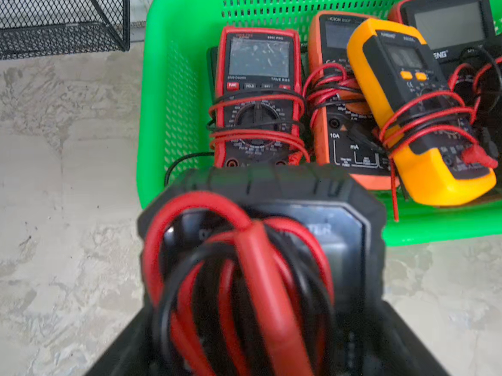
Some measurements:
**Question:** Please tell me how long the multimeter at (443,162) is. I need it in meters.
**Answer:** I make the multimeter at (443,162) about 0.139 m.

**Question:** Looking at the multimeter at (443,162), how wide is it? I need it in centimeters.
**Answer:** About 5.6 cm across.

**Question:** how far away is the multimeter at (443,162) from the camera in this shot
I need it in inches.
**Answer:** Around 7.0 in.

